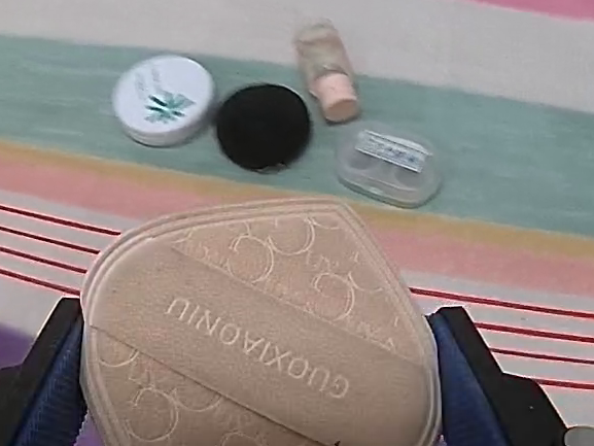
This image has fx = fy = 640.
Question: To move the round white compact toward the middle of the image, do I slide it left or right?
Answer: Right.

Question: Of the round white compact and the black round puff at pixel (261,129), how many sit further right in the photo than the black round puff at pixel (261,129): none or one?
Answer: None.

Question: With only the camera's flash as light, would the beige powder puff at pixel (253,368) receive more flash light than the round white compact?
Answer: Yes.

